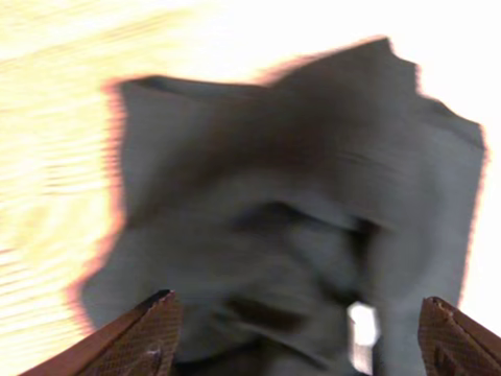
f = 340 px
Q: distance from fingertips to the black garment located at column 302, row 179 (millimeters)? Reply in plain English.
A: It measures 118 mm.
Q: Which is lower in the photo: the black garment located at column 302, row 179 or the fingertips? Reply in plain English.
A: In the photo, the fingertips appear lower than the black garment located at column 302, row 179.
